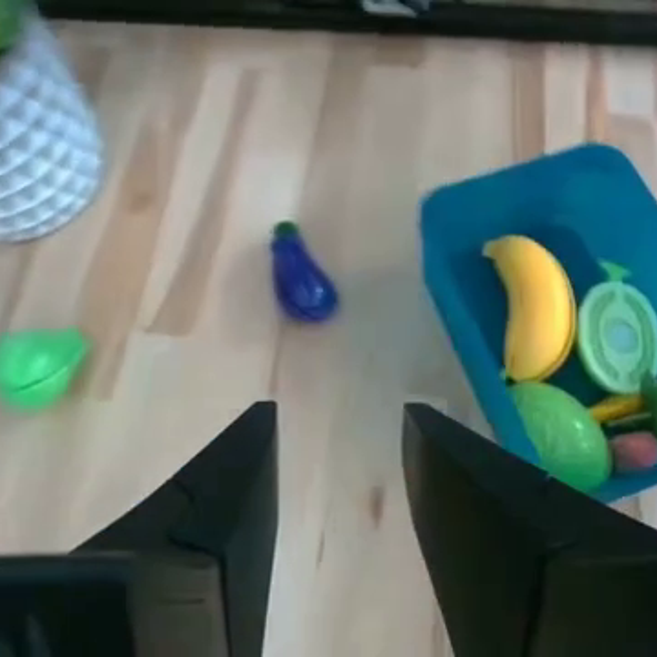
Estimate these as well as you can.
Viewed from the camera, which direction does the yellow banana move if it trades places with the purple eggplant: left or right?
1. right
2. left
2
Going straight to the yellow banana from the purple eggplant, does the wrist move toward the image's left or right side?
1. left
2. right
2
